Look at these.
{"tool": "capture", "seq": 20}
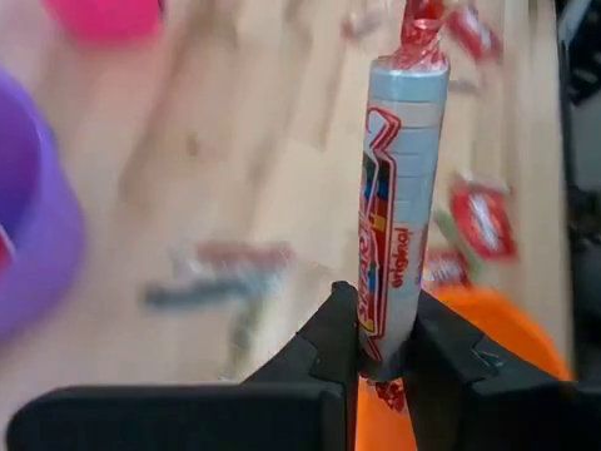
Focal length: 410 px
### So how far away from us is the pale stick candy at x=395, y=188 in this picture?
68mm.

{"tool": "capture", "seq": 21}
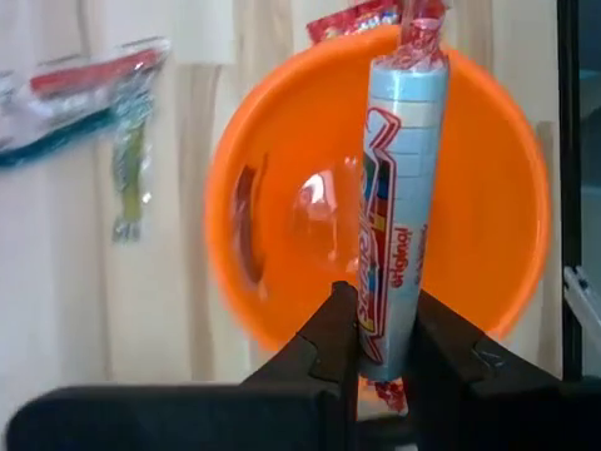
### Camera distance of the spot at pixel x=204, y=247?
306mm.

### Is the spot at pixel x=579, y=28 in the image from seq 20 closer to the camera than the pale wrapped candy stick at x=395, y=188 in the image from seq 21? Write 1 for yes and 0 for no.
0

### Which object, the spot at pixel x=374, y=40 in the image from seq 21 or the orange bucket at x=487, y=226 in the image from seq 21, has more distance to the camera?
The orange bucket at x=487, y=226 in the image from seq 21.

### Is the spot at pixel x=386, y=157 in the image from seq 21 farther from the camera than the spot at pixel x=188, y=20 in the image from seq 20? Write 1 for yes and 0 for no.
0

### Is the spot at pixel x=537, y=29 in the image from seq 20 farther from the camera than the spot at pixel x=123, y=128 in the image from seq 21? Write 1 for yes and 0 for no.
1

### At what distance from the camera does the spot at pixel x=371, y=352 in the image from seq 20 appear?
82mm.

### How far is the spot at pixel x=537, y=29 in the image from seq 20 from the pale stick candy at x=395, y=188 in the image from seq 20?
693mm.

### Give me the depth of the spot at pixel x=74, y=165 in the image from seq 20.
381mm.

